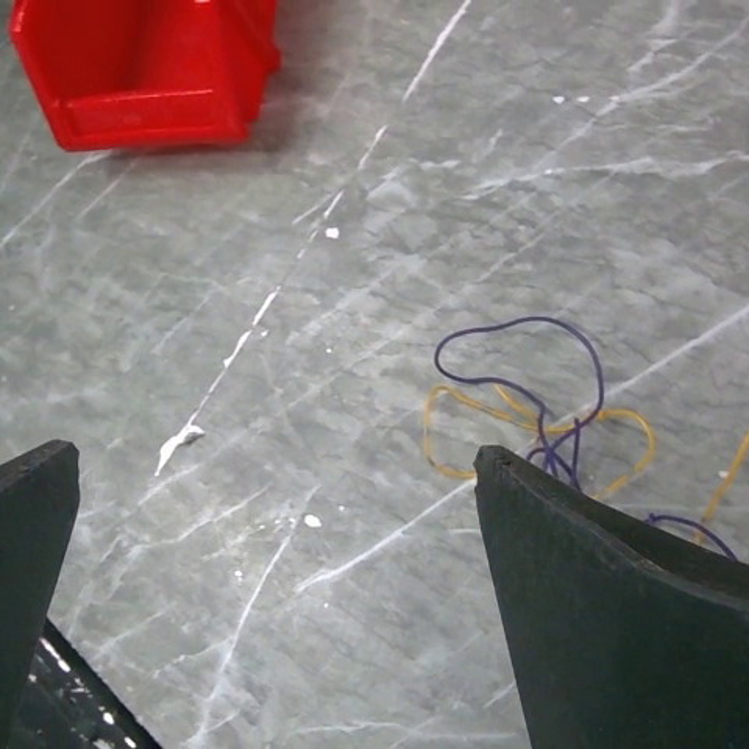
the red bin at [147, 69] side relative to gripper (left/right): left
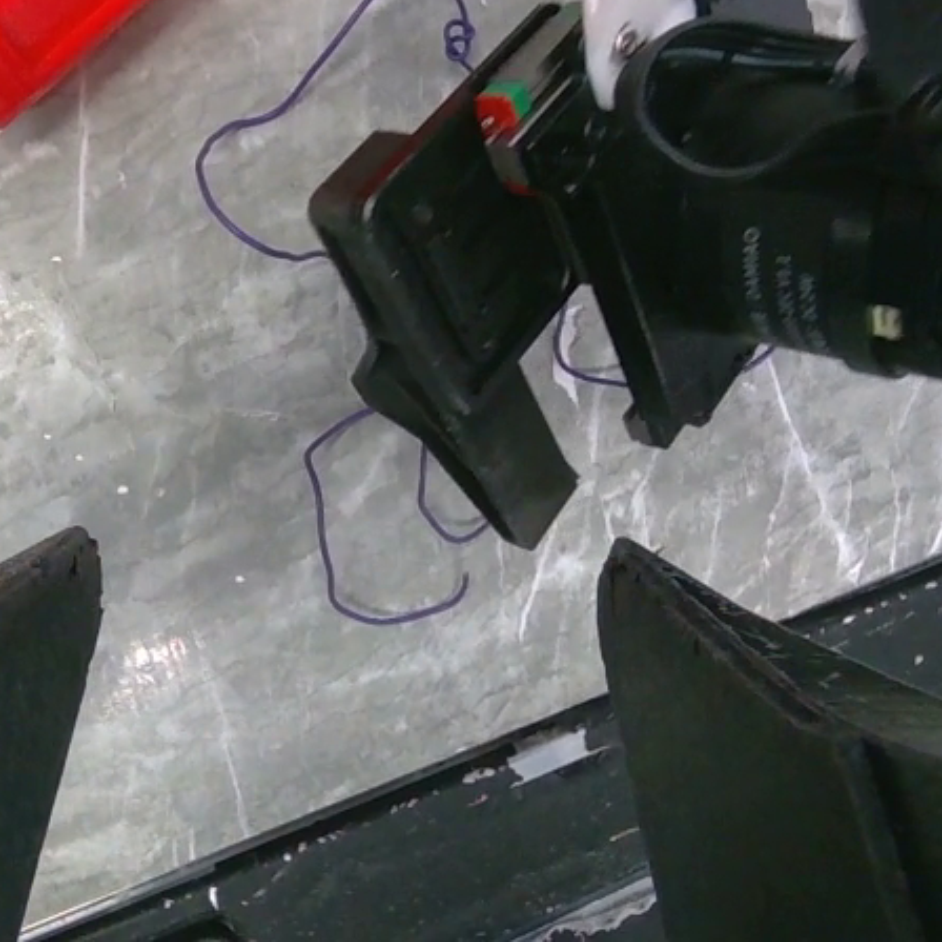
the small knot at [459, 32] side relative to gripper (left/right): right
